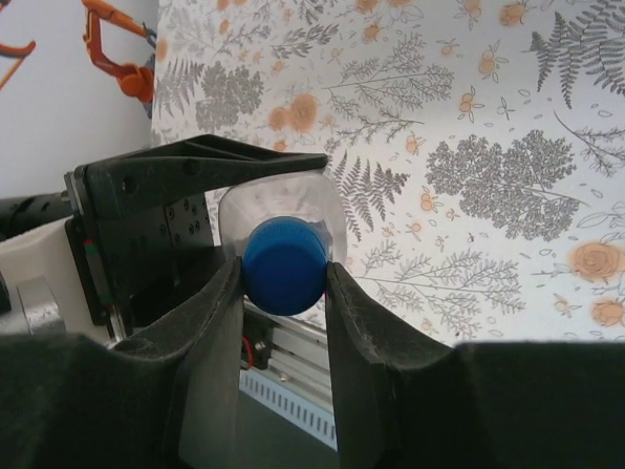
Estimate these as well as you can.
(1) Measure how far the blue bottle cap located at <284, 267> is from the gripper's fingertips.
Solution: 0.6 inches
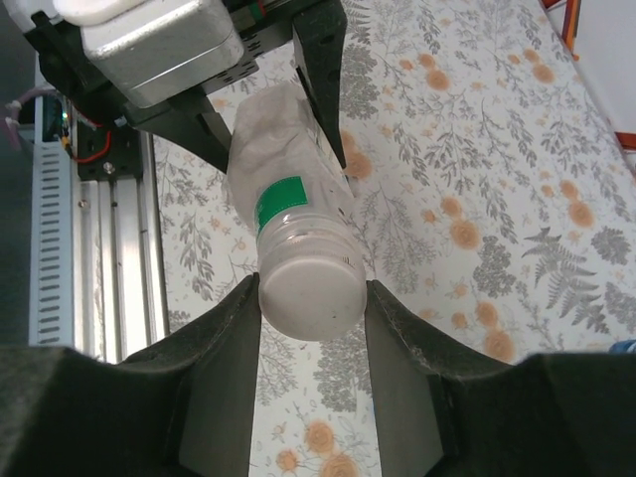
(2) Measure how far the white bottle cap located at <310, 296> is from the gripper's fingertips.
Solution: 0.5 inches
